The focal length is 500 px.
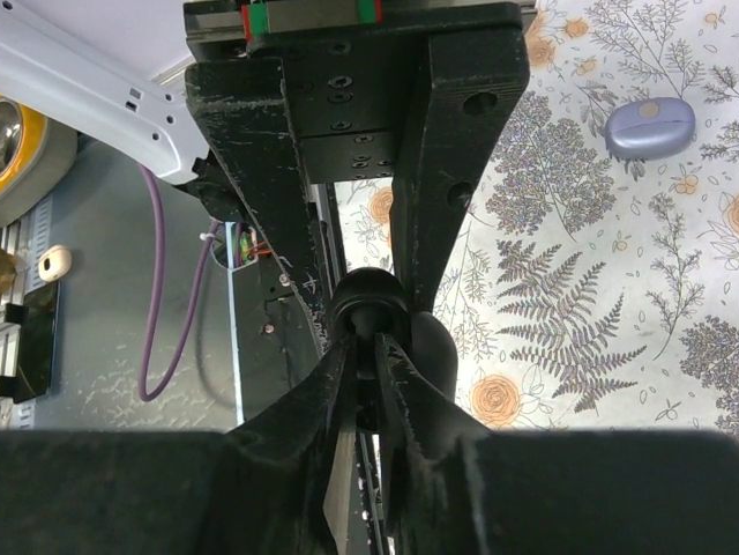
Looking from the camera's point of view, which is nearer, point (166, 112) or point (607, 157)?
point (166, 112)

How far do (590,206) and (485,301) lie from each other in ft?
0.385

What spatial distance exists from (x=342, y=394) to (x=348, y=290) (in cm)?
4.6

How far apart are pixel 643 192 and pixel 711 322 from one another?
0.372 feet

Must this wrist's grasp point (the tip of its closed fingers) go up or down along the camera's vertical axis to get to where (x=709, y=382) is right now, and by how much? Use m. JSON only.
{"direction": "down", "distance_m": 0.054}

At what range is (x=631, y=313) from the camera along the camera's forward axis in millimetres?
381

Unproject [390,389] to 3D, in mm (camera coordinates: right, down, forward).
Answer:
(4, 23, 104)

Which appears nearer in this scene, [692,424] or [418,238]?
[418,238]

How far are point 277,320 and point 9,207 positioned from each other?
0.551 meters

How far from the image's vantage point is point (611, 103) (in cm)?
43.5

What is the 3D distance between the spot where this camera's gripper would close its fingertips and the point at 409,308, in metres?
0.017

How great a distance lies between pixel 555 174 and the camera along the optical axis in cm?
43.9

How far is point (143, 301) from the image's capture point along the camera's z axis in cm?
62.1

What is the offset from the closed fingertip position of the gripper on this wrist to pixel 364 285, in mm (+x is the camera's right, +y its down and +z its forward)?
(0, -18, 1)

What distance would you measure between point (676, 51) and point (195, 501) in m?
0.517

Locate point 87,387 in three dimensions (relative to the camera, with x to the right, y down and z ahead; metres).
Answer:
(-0.354, 0.139, 0.620)

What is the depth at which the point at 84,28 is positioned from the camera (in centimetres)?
64.6

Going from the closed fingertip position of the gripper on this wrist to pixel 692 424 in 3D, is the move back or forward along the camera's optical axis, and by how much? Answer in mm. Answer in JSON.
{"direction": "forward", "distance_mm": 196}

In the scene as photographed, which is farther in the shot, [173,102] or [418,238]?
[173,102]

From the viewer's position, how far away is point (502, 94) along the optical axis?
11.2cm

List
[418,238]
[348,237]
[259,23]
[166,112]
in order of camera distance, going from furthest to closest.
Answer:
1. [348,237]
2. [166,112]
3. [418,238]
4. [259,23]

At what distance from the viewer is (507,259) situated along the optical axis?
17.18 inches

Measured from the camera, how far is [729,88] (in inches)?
15.61

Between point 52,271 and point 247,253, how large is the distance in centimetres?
33.0

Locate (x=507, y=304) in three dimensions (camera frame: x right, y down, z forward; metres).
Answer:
(0.117, 0.023, 0.425)

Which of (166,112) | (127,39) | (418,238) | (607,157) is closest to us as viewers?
(418,238)

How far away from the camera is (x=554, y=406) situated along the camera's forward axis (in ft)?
1.268
